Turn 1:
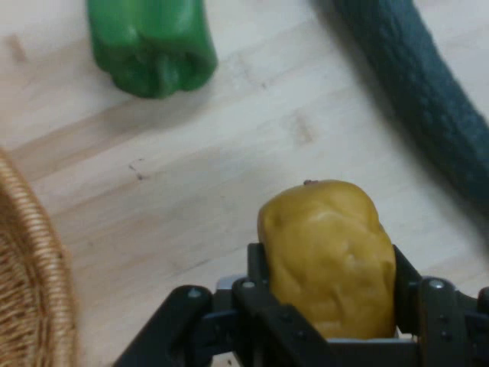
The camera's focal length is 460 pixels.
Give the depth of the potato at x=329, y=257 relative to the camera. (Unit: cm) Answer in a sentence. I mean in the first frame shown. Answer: Relative to the camera, the potato at x=329, y=257 sits at a depth of 15.3cm.
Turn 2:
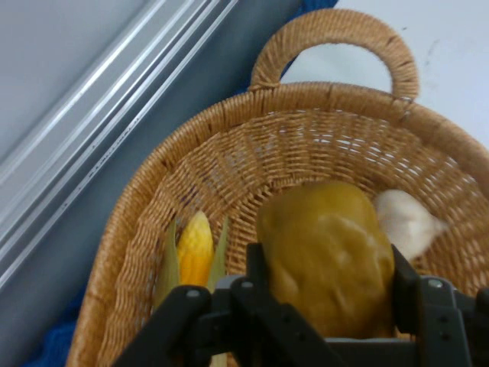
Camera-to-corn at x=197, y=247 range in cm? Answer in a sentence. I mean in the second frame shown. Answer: Seen from the camera, the corn at x=197, y=247 lies at a depth of 33.7cm.
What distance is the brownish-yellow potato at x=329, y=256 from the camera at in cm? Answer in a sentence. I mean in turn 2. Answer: The estimated depth of the brownish-yellow potato at x=329, y=256 from the camera is 15.1cm.
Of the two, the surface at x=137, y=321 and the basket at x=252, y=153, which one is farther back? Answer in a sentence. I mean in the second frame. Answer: Comparing the surface at x=137, y=321 with the basket at x=252, y=153, the object at greater depth is the basket at x=252, y=153.
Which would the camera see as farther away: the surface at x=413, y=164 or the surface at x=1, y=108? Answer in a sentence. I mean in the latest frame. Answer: Comparing how far the surface at x=413, y=164 and the surface at x=1, y=108 are from the camera, the farther is the surface at x=1, y=108.
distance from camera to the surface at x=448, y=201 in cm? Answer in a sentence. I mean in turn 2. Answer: The depth of the surface at x=448, y=201 is 31.9cm.
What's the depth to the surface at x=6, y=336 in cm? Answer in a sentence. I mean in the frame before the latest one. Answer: The distance between the lens and the surface at x=6, y=336 is 26.2cm.
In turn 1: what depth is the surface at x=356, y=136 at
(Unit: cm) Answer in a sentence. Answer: The range from the camera to the surface at x=356, y=136 is 27.7cm.
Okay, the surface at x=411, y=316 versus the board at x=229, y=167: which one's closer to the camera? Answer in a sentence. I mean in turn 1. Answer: Between the surface at x=411, y=316 and the board at x=229, y=167, the one that comes first in depth is the surface at x=411, y=316.
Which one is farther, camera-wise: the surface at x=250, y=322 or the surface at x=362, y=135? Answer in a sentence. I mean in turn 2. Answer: Of the surface at x=250, y=322 and the surface at x=362, y=135, the one farther from the camera is the surface at x=362, y=135.
